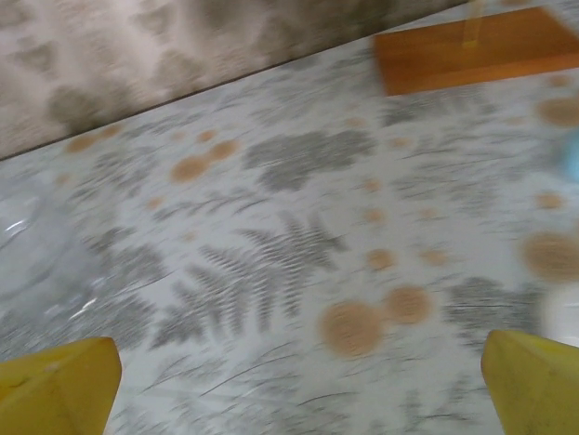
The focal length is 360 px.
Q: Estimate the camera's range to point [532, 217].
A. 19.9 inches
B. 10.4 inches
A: B.
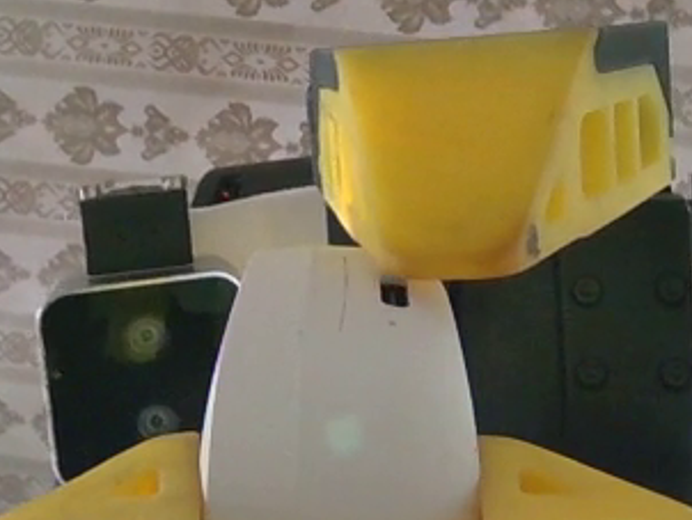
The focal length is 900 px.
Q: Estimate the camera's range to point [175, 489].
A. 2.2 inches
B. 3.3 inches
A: B.
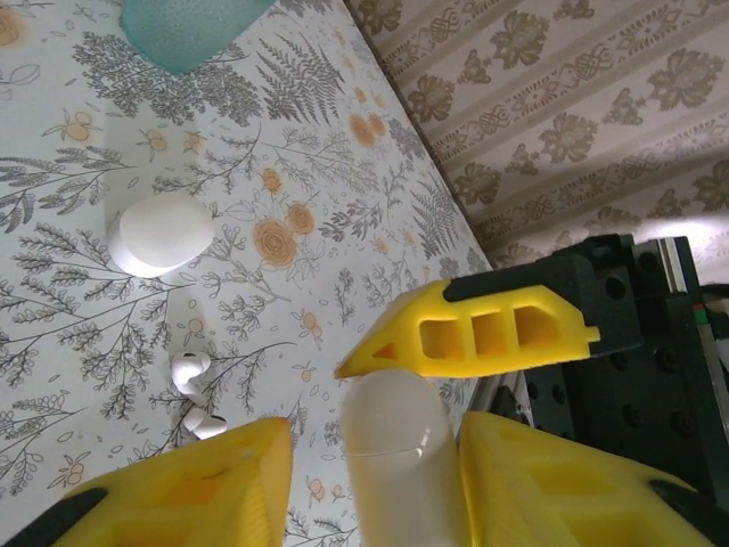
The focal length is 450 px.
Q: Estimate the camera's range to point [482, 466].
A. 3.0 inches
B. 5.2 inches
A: A.
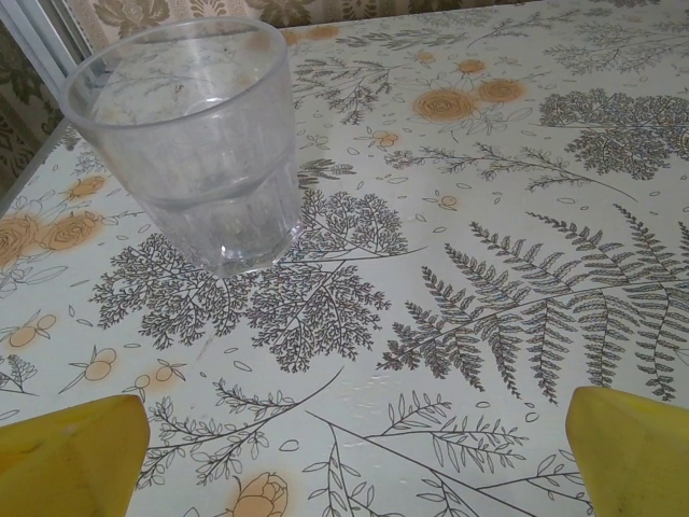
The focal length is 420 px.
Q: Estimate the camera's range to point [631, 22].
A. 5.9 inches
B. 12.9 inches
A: B.
